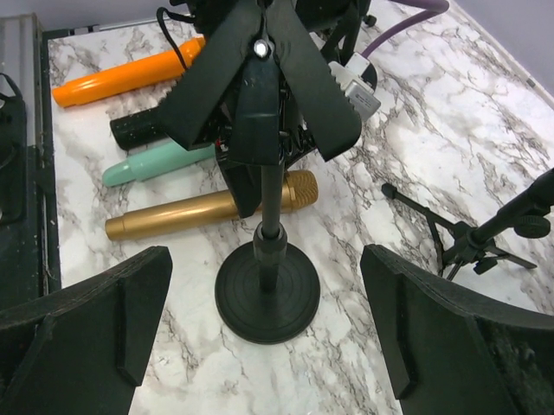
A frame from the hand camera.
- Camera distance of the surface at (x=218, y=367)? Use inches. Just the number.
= 12.8
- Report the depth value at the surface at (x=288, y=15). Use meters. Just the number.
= 0.093
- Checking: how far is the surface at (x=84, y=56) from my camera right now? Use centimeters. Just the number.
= 51.7
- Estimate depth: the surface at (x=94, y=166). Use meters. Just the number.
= 0.424
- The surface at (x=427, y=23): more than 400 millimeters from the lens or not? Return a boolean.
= True
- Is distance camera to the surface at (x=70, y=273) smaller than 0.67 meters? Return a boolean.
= True
